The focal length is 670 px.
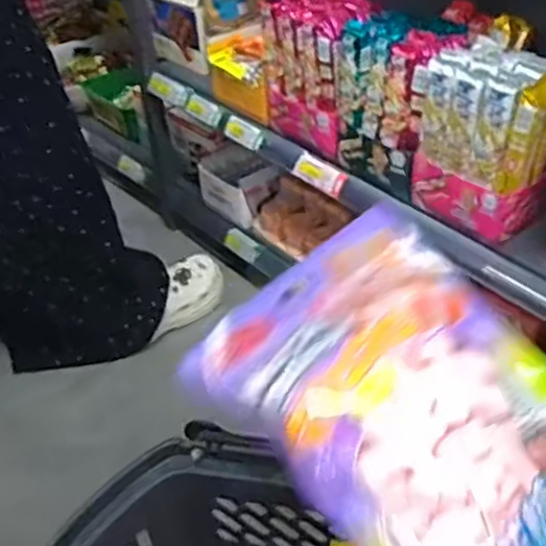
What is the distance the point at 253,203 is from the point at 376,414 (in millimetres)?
993

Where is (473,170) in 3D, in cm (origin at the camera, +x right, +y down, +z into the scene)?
(25.7, -13.2, 82.7)

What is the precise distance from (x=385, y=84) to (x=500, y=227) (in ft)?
0.85

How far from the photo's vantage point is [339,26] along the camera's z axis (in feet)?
3.05

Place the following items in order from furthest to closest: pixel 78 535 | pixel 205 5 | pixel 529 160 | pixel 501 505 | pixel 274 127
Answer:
pixel 205 5 → pixel 274 127 → pixel 529 160 → pixel 78 535 → pixel 501 505

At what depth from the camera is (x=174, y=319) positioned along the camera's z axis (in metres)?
1.36

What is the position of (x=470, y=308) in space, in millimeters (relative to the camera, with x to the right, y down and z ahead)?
(131, 24, 432)

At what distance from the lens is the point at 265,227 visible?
1338 mm

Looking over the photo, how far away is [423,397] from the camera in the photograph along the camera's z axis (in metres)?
0.39

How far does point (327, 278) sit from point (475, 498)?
0.17 metres

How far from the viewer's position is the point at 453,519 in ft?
1.16

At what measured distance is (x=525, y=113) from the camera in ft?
2.50

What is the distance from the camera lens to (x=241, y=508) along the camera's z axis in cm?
68.1

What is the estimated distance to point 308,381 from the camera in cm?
40.0

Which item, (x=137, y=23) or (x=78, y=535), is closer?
(x=78, y=535)

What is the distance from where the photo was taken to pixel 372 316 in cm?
42.6

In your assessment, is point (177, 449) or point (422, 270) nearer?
point (422, 270)

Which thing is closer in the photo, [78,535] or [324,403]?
[324,403]

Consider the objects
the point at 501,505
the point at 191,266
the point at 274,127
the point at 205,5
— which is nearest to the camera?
the point at 501,505

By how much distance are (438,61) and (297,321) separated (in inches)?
21.12

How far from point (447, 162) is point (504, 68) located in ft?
0.46

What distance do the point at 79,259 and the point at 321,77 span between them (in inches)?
19.92

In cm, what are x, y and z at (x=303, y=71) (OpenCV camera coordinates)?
(4.8, -30.8, 101.4)
